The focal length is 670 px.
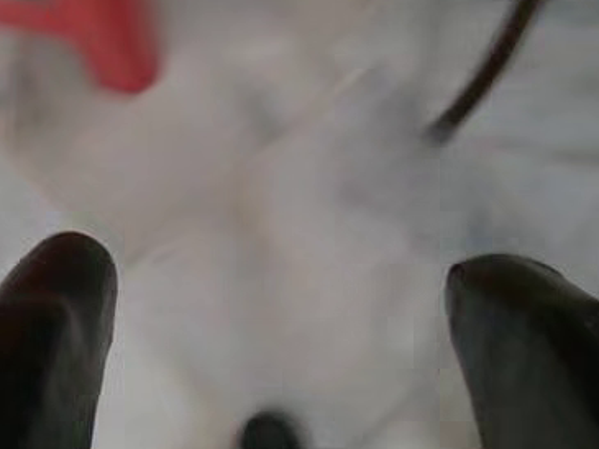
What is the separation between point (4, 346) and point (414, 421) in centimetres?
63.1

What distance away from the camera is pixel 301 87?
694 millimetres

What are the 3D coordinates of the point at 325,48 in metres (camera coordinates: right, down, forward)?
(0.024, -0.186, 0.711)

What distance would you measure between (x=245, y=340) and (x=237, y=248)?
8.9cm

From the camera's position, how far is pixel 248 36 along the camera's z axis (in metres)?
0.704

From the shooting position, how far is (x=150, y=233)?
63.9 centimetres

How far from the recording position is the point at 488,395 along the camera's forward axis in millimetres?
94

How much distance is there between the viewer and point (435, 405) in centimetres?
66.0

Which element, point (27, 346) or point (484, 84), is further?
point (484, 84)

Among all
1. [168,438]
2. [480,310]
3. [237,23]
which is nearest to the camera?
[480,310]

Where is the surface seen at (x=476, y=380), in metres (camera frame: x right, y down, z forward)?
(0.025, 0.023, 0.098)

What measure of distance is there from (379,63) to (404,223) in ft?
0.572

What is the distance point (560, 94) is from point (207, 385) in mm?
541

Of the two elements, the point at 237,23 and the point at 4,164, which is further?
the point at 237,23

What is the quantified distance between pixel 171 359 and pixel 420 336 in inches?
9.64

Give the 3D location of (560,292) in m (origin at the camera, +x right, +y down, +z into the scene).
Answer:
(0.031, 0.008, 0.085)

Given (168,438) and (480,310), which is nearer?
(480,310)

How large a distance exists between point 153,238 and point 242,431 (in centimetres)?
20.4

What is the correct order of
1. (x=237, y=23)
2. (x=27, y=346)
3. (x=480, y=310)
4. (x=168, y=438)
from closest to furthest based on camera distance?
(x=27, y=346), (x=480, y=310), (x=168, y=438), (x=237, y=23)

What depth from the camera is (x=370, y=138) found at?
0.694 m

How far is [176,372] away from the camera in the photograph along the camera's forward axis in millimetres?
623

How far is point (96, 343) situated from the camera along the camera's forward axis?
89 mm

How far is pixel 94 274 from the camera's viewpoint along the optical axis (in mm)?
89
